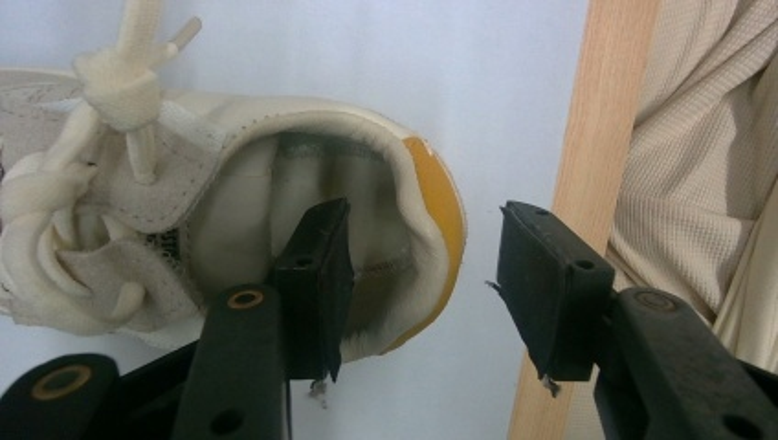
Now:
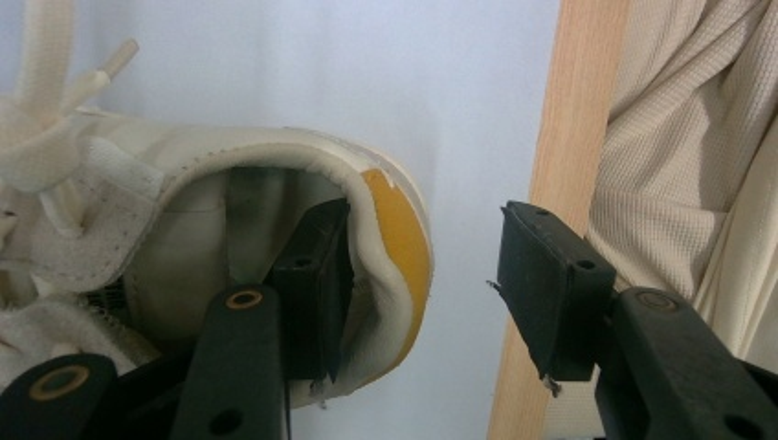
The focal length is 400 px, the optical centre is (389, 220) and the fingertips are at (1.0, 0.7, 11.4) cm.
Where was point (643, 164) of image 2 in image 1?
[670, 169]
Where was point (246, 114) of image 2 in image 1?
[288, 96]
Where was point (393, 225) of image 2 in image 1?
[432, 186]
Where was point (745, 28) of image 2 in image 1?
[776, 33]
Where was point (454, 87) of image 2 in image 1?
[483, 78]
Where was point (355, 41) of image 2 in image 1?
[390, 33]
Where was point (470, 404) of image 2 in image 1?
[492, 393]
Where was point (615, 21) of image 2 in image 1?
[644, 20]
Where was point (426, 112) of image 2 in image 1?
[456, 102]
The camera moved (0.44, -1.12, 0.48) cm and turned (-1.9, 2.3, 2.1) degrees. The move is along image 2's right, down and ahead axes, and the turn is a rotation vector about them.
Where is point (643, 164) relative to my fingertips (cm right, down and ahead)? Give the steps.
Same point in image 1: (670, 169)
Lens distortion: small
Without the rotation = (670, 169) rotated by (1.9, -2.3, -2.1) degrees = (646, 147)
Shift in y = 147 − 164 = -17 px
Pixels from centre = 147 − 220 = -73 px
Depth = (focal length × move down − pixels from centre × move ahead) / shift = (400 × (-1.12) − (-73) × 0.48) / (-17) = (-448 − (-35.04)) / (-17) = -412.96 / (-17) = 24.3 cm
Right of the camera ≈ 15.6 cm
Down from the camera ≈ -3.5 cm
Offset = (right, down, depth) − fingertips = (15.6, -3.5, 24.3) − (1.0, 0.7, 11.4) = (14.6, -4.2, 12.9) cm
Between the fingers? no
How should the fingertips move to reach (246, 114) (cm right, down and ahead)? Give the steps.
Same point in image 1: (288, 96)
Lens distortion: small
Without the rotation = (288, 96) rotated by (1.9, -2.3, -2.1) degrees = (265, 84)
Shift in y = 84 − 114 = -30 px
Pixels from centre = 84 − 220 = -136 px
Depth = (focal length × move down − pixels from centre × move ahead) / shift = (400 × (-1.12) − (-136) × 0.48) / (-30) = (-448 − (-65.28)) / (-30) = -382.72 / (-30) = 12.8 cm
Right of the camera = (x − centre x) × depth / focal length = (246 − 389) × 12.8 / 400 = -4.6 cm
Down from the camera = (y − centre y) × depth / focal length = (114 − 220) × 12.8 / 400 = -3.4 cm
Offset = (right, down, depth) − fingertips = (-4.6, -3.4, 12.8) − (1.0, 0.7, 11.4) = (-5.6, -4.1, 1.4) cm
Between the fingers? no
